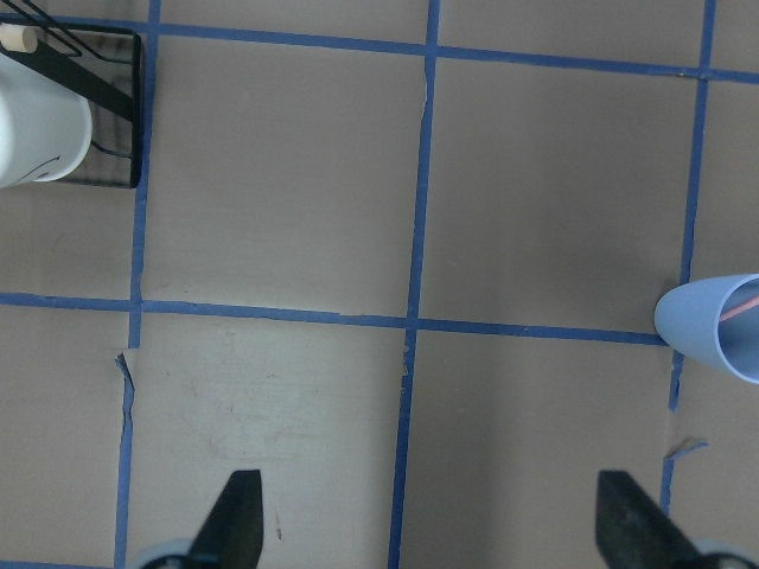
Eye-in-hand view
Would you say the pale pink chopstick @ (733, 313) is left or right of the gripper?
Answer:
Right.
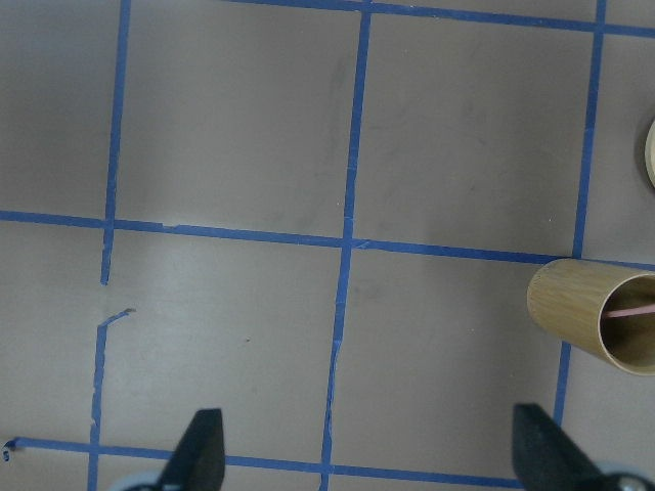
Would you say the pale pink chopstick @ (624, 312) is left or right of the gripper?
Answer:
Right.
